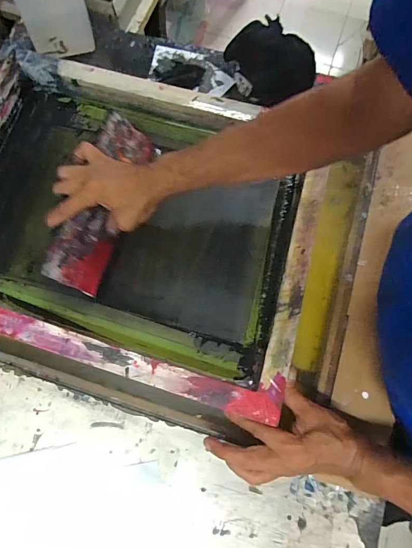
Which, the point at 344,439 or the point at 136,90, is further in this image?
the point at 136,90

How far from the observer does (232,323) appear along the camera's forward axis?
1.522ft

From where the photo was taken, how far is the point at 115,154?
1.502ft

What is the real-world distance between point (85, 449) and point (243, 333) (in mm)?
244

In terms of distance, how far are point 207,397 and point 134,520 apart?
175 mm

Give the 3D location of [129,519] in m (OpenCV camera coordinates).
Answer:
(-0.092, 0.292, 0.414)

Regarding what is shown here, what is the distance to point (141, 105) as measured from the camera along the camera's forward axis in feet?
1.661

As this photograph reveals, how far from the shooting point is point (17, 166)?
0.485 m

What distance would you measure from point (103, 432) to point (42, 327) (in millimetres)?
153

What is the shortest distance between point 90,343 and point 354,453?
313 millimetres

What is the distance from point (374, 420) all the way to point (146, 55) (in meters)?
0.636

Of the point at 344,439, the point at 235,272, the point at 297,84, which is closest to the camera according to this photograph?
the point at 344,439

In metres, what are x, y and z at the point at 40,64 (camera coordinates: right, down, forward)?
(-0.248, -0.314, 0.487)

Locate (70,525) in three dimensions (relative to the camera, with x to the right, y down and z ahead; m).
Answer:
(-0.159, 0.294, 0.401)

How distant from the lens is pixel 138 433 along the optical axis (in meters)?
0.433

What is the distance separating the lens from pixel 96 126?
51.8 cm

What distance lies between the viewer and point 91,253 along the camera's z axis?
0.441 meters

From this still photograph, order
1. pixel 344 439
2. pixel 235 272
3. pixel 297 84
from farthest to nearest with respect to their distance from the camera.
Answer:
1. pixel 297 84
2. pixel 235 272
3. pixel 344 439

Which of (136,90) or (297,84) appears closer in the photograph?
(136,90)

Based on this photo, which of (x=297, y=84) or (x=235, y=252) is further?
(x=297, y=84)

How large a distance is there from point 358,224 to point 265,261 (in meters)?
0.151

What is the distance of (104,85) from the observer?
1.615ft

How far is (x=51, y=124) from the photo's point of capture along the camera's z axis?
0.503 m
